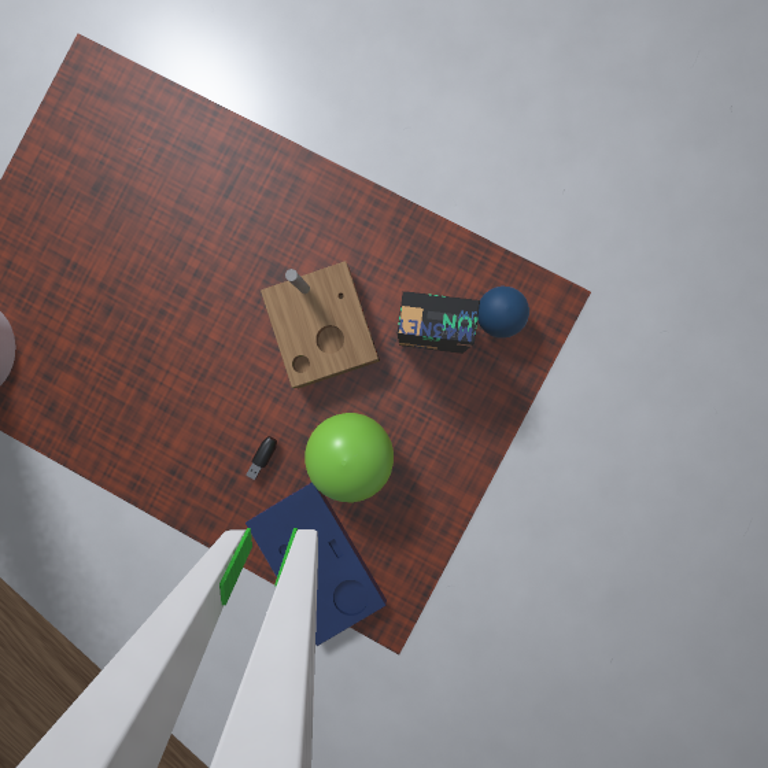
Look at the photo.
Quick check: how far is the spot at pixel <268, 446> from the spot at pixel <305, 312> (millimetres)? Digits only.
111

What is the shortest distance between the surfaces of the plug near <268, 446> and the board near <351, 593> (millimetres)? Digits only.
26

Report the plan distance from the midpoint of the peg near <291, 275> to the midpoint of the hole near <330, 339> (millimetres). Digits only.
45

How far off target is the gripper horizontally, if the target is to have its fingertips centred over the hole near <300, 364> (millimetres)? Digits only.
79

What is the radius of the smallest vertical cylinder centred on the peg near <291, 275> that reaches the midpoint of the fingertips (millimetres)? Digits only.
130

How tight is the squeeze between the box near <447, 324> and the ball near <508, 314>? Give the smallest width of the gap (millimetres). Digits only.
5

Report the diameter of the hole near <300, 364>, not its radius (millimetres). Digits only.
14

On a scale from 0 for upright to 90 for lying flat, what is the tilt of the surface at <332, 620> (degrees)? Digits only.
90

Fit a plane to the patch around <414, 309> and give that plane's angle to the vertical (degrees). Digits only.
90

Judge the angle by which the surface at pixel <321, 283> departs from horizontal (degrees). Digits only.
0

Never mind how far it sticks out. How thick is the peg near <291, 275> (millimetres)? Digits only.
8

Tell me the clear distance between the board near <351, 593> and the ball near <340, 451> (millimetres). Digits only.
12

